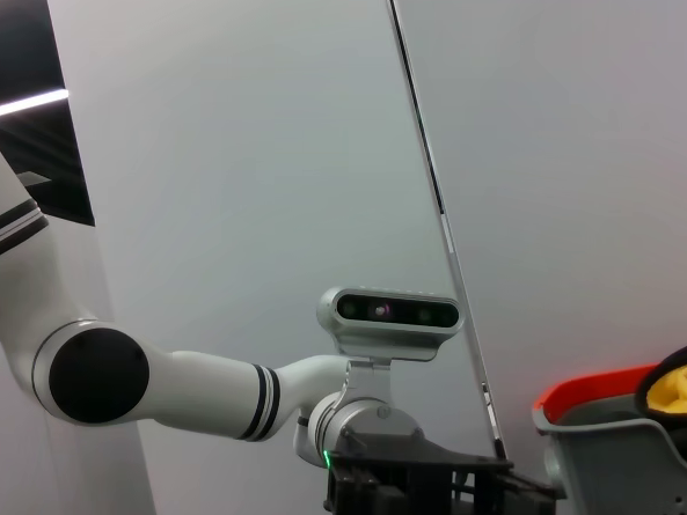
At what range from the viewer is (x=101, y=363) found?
0.44m

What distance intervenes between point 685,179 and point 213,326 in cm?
50.1

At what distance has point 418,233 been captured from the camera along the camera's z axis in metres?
0.71

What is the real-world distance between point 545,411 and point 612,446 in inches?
5.50

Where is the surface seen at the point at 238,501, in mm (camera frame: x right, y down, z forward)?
(-110, 256, 738)

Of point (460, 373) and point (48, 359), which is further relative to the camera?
point (460, 373)

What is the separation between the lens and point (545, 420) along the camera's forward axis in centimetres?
50.6

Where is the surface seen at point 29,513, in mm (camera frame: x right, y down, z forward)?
(-916, 748, 2079)

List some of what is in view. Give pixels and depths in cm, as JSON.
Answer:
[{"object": "box", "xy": [621, 475], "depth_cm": 44.6}]

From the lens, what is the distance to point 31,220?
45.0 cm

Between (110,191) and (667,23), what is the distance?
0.62m

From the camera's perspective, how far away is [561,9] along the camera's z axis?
2.312ft

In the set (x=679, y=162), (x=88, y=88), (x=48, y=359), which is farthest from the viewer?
(x=88, y=88)

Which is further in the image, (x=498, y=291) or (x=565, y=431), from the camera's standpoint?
(x=498, y=291)

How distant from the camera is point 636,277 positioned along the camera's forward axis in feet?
2.23

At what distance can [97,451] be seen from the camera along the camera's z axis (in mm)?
2444

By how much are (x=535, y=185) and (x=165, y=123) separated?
1.345ft

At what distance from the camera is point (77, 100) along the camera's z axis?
827 mm
